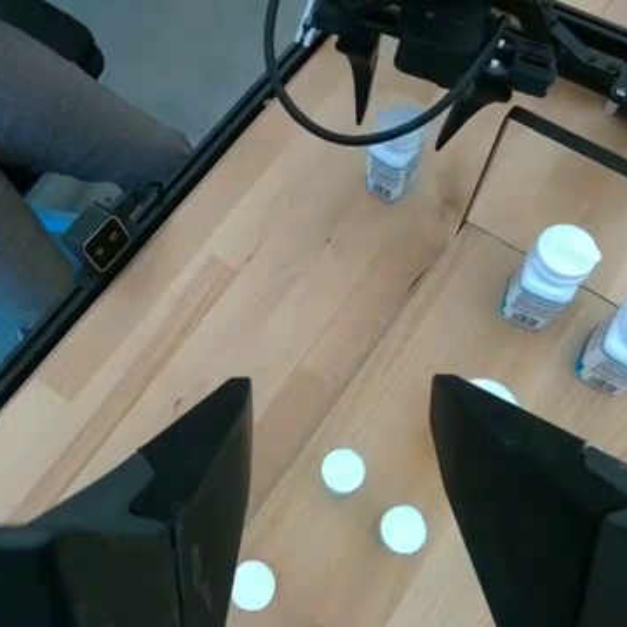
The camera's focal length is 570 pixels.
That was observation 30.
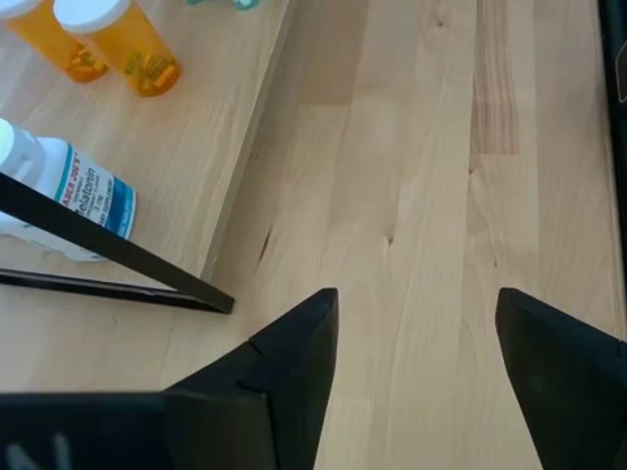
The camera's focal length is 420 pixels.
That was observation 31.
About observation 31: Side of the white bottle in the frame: left.
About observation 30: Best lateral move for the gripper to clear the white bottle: left.
